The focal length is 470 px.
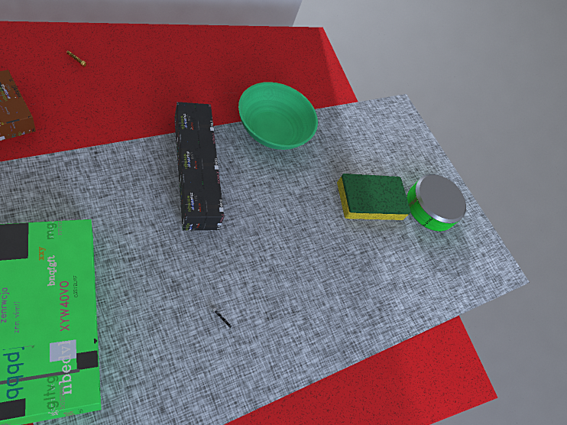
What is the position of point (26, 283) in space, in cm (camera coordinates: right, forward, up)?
(-25.6, 47.0, -7.1)

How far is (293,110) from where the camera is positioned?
0.733m

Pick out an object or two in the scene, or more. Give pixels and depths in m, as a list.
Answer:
- sponge [373,197]: 0.682 m
- bowl [277,115]: 0.733 m
- box [198,167]: 0.605 m

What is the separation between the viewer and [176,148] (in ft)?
2.132

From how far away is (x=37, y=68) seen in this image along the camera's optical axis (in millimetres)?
652

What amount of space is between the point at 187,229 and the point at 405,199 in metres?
0.320

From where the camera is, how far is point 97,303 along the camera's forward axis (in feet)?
1.719

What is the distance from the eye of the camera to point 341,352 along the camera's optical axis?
0.580 meters

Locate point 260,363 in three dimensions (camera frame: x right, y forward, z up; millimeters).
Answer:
(-27, 544, -173)

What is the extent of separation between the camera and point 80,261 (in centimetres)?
49.7

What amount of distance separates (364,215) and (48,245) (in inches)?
15.96

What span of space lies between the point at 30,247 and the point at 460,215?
1.850 ft

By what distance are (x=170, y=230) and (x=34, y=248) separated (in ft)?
0.508

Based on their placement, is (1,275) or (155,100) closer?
(1,275)

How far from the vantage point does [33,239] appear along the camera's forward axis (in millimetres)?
493

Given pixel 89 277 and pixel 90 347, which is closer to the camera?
pixel 90 347

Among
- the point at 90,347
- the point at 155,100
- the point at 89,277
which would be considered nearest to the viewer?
the point at 90,347

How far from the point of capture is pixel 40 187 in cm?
57.0
